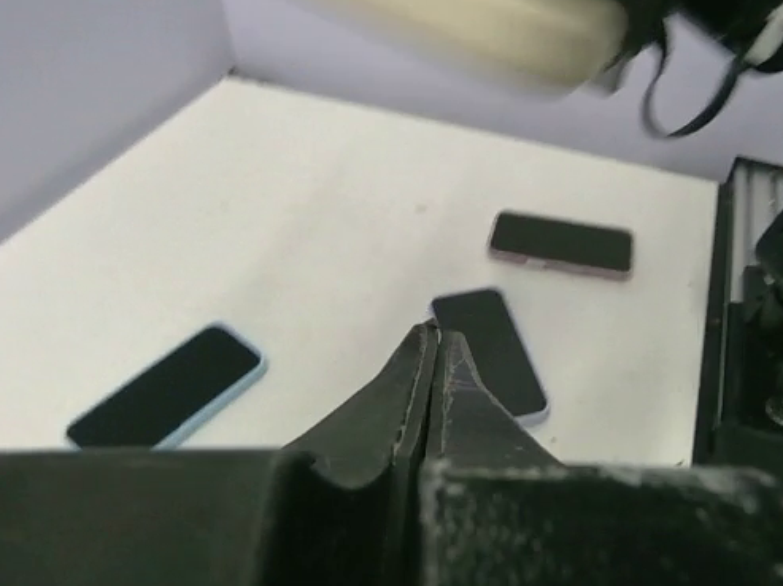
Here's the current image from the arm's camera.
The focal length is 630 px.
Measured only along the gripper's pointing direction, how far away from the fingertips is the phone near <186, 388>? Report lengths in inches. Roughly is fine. It's 6 in.
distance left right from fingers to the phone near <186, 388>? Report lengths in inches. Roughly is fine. 9 in to the left, roughly.
